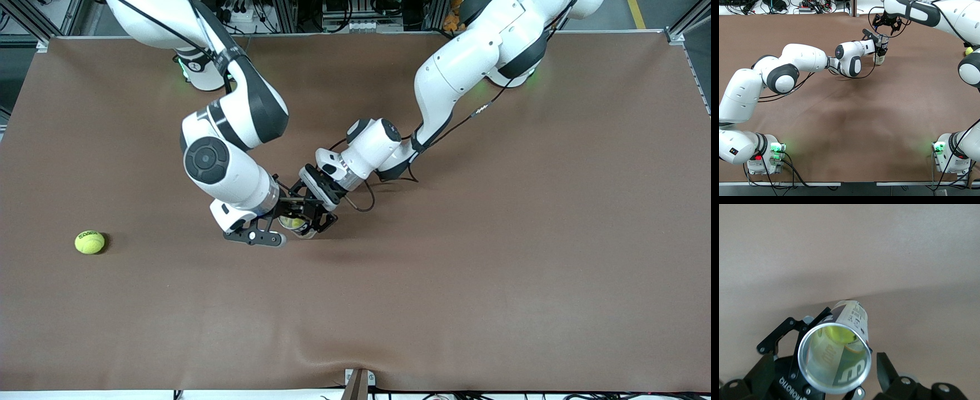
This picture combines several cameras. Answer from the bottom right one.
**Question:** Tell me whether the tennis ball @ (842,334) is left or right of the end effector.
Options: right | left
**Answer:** right

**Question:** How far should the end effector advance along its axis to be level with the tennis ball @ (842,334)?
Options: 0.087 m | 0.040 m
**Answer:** 0.087 m

